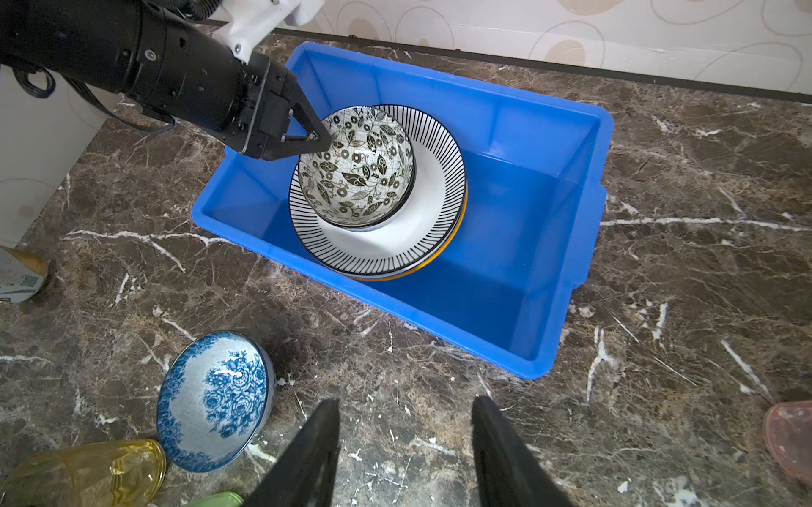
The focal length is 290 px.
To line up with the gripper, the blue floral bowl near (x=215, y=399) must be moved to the right in this image.
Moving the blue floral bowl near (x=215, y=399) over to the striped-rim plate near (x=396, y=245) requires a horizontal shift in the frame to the right.
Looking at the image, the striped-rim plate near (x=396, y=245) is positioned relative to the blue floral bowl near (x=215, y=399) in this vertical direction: up.
